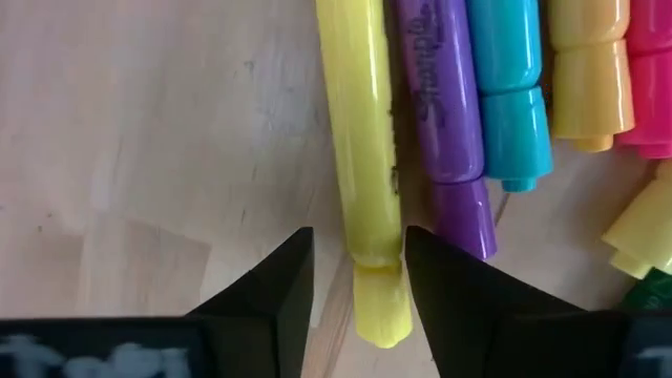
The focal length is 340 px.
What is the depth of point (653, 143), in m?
0.091
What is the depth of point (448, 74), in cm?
8.7
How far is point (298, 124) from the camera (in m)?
0.105
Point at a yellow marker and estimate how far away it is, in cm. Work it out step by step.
Location: (362, 158)
Opposite edges: (337, 175), (395, 169)
Size in the image = sqrt((395 - 337)^2 + (175 - 169)^2) = 58 px
True size ≈ 1.6 cm
Depth = focal length * true size / size in the image = 340 * 1.6 / 58 = 9.4 cm
